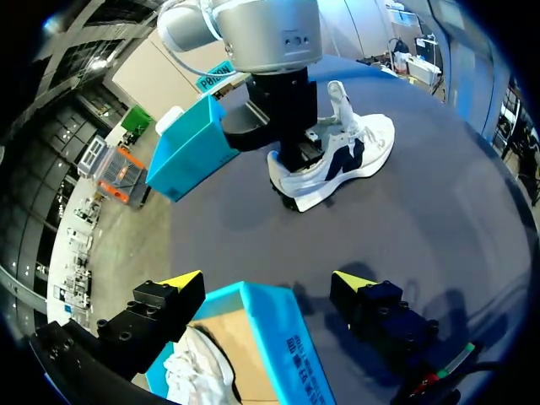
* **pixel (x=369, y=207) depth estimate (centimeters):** 28.4
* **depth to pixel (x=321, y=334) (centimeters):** 22.4
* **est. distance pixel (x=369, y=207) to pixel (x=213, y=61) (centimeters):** 246.6
